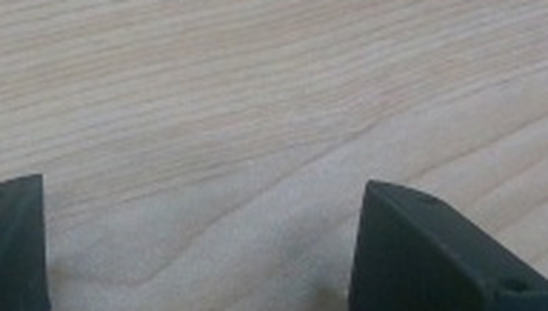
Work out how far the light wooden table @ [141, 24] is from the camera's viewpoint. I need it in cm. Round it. About 14 centimetres
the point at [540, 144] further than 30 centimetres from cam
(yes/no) No
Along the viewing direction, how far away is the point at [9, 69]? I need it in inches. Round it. About 5 inches
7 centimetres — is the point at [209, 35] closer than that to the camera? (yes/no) No
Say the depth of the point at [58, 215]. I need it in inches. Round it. About 4 inches
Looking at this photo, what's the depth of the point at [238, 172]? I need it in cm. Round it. About 12 centimetres
